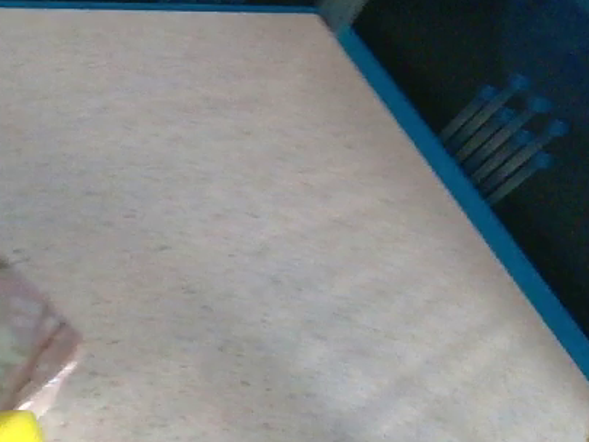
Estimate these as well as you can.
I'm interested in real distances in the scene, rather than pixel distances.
the spot at (215, 35) ↔ the spot at (549, 260) distance - 50 centimetres.
camera depth of the spot at (215, 35) - 67 centimetres.
straight-line distance the spot at (214, 415) to the spot at (556, 253) - 50 centimetres.
which farther the spot at (130, 105) or the spot at (549, 260) - The spot at (549, 260).
range to the spot at (214, 415) - 41 centimetres.
